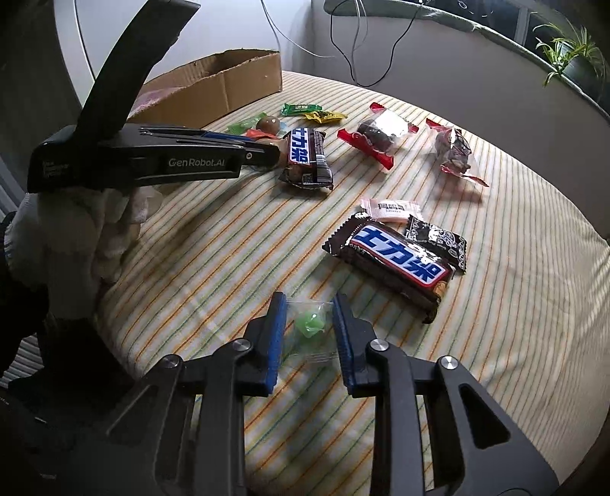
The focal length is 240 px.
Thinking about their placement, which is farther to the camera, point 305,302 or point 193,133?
point 193,133

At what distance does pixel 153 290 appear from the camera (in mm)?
129

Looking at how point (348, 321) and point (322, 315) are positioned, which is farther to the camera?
point (322, 315)

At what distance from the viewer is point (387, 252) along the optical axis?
0.122 meters

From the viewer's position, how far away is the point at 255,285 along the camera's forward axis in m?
0.133

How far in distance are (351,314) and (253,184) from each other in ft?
0.420

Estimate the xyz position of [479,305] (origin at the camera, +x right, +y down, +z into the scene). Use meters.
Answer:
(0.111, 0.041, 0.118)

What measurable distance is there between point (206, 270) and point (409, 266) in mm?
120

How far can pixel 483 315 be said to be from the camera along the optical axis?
11.3 cm

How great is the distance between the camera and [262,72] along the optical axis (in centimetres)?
24.9

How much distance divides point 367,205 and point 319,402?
0.427 ft

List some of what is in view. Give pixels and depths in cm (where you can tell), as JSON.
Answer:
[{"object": "black candy", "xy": [439, 240], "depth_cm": 13.9}, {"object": "clear-wrapped green candy", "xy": [311, 324]}]

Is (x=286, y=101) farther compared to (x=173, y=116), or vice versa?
(x=286, y=101)

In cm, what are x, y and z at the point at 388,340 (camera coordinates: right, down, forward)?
(4.3, 5.3, 11.2)

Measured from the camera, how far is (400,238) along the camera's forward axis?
127mm

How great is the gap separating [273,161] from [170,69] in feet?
1.242

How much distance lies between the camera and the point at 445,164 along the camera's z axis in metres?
0.177

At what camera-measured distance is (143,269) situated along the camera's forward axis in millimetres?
138
